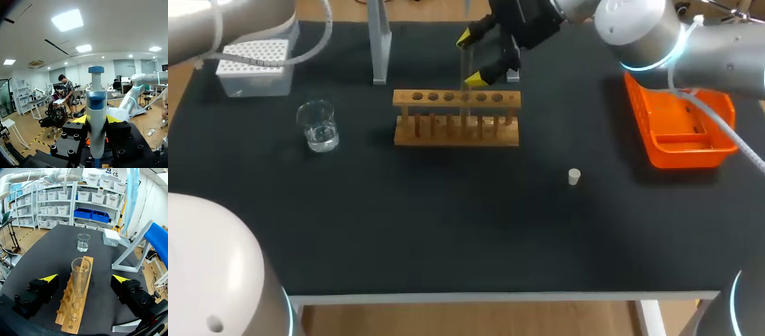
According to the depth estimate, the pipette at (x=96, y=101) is 8 cm from the camera.
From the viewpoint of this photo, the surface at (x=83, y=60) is 473 cm away.
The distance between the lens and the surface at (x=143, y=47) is 246 cm.
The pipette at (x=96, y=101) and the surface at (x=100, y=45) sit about 319 cm from each other.
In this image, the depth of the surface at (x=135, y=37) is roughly 179 cm.
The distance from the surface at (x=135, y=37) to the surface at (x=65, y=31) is 234 cm.
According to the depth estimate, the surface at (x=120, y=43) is 246 cm from the camera.
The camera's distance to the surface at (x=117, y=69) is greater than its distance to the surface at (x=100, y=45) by 227 cm.
